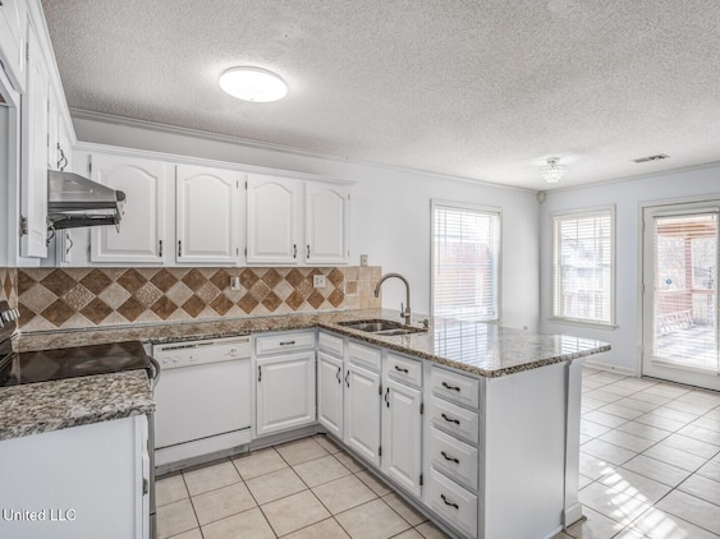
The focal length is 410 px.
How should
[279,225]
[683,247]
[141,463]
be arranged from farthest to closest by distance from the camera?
1. [683,247]
2. [279,225]
3. [141,463]

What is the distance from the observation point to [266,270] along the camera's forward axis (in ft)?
11.4

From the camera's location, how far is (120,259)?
2.65 m

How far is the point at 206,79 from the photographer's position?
2347 millimetres

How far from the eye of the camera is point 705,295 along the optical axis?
4.03 metres

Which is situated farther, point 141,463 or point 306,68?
point 306,68

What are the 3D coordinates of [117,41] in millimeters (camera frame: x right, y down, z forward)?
(-1149, -1082, 1968)

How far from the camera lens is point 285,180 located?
10.6 ft

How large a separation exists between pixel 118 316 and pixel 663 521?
3.50 meters

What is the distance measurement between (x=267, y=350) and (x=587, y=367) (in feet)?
13.7

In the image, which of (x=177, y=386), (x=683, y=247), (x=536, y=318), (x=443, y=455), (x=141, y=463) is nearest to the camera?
(x=141, y=463)

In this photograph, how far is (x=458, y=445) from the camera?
182 cm

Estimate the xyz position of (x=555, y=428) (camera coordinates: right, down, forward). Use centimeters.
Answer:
(96, 78, 195)

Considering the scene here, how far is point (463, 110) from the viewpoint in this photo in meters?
2.71

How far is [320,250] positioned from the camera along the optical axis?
340 cm

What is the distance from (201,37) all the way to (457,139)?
2.10 m

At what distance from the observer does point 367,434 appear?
249 centimetres

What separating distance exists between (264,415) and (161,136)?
7.25ft

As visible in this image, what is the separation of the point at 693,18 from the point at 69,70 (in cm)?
304

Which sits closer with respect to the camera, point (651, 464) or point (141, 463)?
point (141, 463)

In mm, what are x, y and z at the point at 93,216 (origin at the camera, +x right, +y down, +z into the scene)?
(-1273, -255, 1996)

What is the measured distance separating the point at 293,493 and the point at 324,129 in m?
2.51

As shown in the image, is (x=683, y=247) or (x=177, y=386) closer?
(x=177, y=386)
